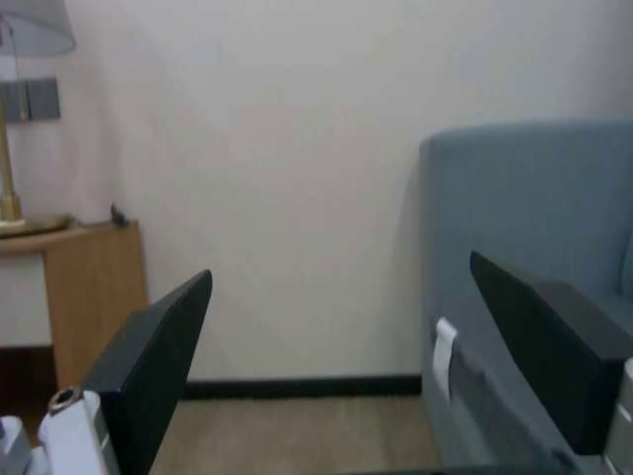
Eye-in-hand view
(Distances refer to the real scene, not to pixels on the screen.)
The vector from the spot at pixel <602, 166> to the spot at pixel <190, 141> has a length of 102.4 centimetres.
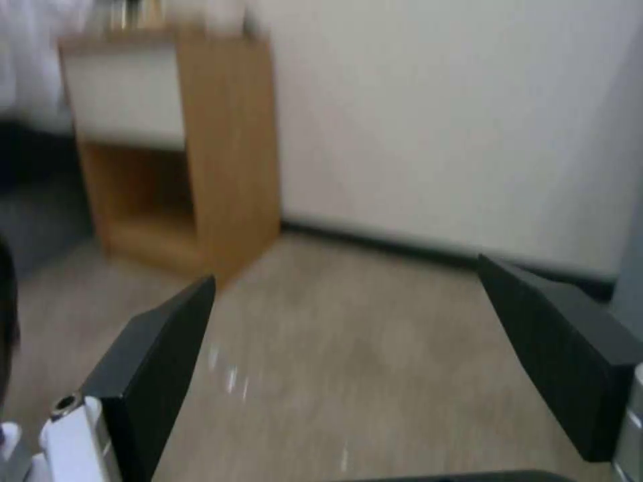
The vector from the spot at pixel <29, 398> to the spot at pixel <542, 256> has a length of 102.9 centimetres.
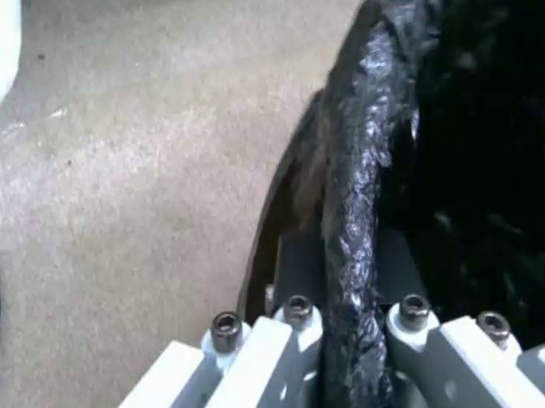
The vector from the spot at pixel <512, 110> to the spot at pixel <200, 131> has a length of 30.5 centimetres.
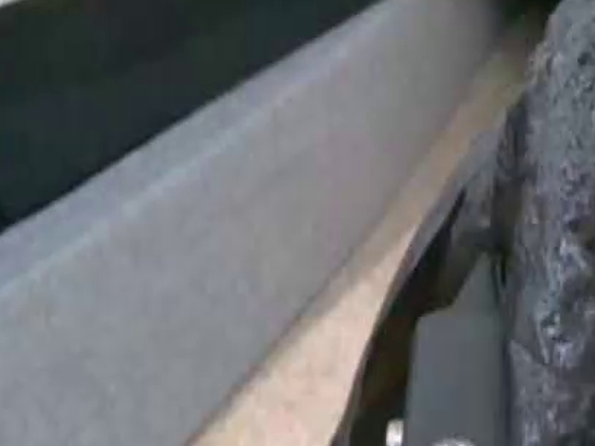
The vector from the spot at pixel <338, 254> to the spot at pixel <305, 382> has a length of 13.2 centimetres.
